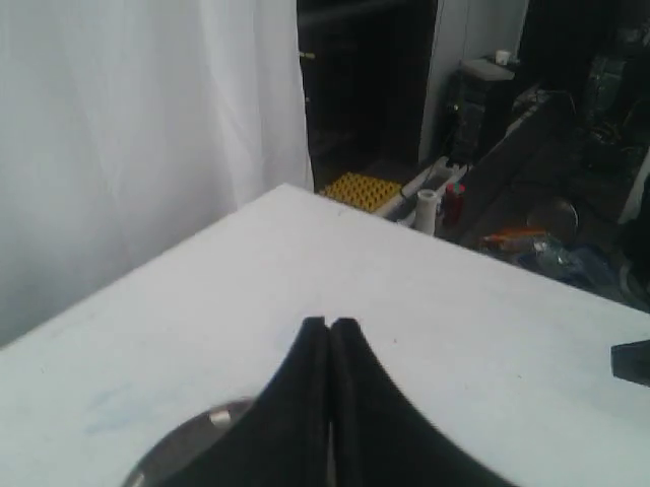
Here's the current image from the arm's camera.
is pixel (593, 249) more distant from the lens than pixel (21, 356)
yes
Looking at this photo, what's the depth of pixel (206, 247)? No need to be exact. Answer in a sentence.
Relative to the camera, pixel (206, 247) sits at a depth of 851 millimeters.
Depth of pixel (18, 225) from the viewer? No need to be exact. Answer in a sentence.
Seen from the camera, pixel (18, 225) lies at a depth of 681 millimeters.
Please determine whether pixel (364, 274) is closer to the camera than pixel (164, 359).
no
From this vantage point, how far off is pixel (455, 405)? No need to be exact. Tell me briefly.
The scene depth at pixel (455, 405) is 561 millimeters.
